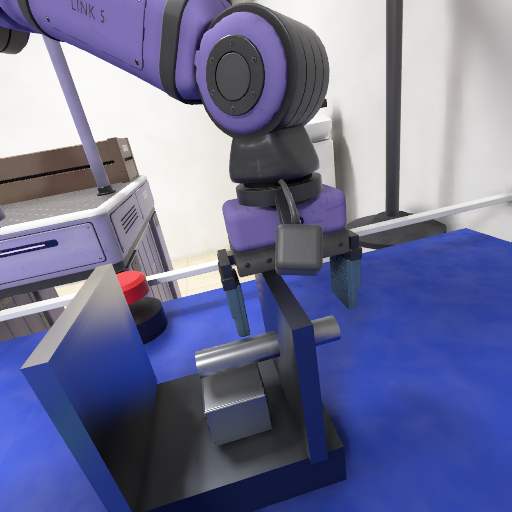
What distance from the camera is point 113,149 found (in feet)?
3.303

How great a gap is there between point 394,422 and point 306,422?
12.9 centimetres

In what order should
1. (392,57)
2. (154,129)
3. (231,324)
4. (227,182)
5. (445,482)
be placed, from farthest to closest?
(227,182), (154,129), (392,57), (231,324), (445,482)

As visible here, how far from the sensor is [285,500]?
0.235 metres

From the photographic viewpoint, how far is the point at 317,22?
120.8 cm

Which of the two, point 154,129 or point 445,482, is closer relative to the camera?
point 445,482

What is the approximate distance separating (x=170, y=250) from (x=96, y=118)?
1.240 meters

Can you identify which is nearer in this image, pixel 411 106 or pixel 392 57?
pixel 392 57

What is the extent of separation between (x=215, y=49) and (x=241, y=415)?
257 millimetres

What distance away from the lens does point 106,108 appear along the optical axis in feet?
7.804

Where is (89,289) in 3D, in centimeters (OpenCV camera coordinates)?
(-12.3, 2.5, 22.2)

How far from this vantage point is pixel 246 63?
0.581 ft

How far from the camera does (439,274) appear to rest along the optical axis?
494mm

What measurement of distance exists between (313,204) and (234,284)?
90mm

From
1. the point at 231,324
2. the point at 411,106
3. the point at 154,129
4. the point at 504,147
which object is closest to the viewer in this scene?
the point at 231,324

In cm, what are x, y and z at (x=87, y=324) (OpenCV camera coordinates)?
(-11.1, 4.5, 19.7)

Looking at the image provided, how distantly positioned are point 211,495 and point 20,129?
2.989 meters

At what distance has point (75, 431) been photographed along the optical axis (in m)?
0.166

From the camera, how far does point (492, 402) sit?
0.279m

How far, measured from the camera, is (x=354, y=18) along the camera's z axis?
96.9cm

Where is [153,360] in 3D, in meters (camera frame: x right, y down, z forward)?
(-0.142, 0.145, 0.415)

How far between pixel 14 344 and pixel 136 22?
547 mm

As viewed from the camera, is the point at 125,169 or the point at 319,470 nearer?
the point at 319,470
